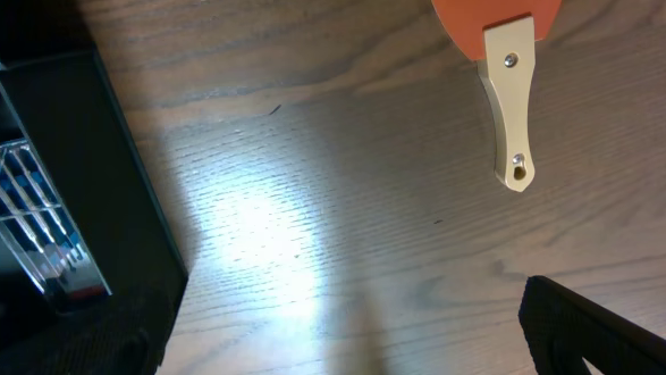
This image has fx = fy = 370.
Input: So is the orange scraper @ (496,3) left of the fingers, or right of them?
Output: Right
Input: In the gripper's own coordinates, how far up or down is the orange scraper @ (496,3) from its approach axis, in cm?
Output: Up: 7.1 centimetres
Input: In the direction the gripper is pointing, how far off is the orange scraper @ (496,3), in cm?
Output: 18.1 centimetres
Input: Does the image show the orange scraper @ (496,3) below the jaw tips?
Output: No
